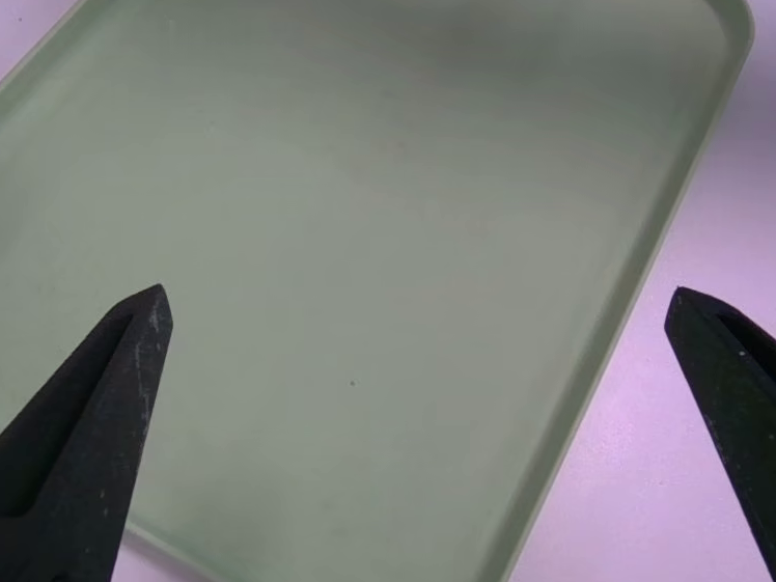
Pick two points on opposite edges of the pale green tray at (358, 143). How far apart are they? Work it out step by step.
Real size ~ 27.6 cm
Edges: (56, 29), (604, 362)
Apparent size = sqrt((604 - 56)**2 + (362 - 29)**2) = 641 px
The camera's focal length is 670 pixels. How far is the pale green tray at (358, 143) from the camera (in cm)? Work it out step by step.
Distance from the camera = focal length * real size / apparent size = 670 * 27.6 / 641 = 28.8 cm
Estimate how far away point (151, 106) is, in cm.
28.9
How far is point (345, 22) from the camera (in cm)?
31.8
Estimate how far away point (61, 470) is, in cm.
7.9
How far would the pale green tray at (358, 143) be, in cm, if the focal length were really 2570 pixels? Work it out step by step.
Distance from the camera = focal length * real size / apparent size = 2570 * 27.6 / 641 = 110.7 cm
